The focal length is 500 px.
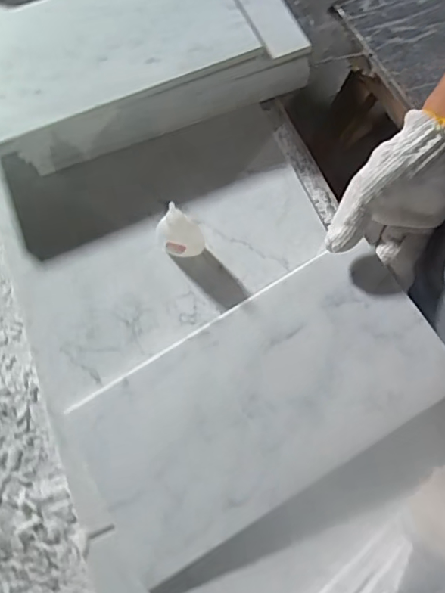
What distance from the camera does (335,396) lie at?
1.392ft

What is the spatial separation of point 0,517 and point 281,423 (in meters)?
0.250

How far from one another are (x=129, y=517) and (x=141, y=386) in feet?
0.334

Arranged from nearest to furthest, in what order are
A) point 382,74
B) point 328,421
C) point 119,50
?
point 328,421 < point 119,50 < point 382,74

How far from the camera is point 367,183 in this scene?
0.391 m

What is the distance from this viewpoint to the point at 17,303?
493mm

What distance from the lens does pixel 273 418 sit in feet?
1.402

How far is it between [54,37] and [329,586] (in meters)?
0.537

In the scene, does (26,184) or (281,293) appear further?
(26,184)

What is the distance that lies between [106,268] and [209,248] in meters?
0.102

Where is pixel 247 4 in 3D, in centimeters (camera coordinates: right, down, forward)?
(2.6, -31.0, 50.0)

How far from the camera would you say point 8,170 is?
501 millimetres

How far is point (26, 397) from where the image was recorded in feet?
1.553

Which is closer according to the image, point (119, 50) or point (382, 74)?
point (119, 50)

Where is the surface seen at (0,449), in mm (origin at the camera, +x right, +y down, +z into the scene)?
(-196, 133, 464)

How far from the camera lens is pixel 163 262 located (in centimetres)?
48.7

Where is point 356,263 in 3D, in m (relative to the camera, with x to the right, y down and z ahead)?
(0.118, -0.031, 0.443)

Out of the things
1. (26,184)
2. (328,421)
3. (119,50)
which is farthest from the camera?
(26,184)

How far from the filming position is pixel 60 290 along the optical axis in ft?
1.591

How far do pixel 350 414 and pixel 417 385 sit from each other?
0.059 metres

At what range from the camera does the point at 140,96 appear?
1.497 feet

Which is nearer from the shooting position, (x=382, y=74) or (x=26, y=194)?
(x=26, y=194)

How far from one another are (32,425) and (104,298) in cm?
12.8
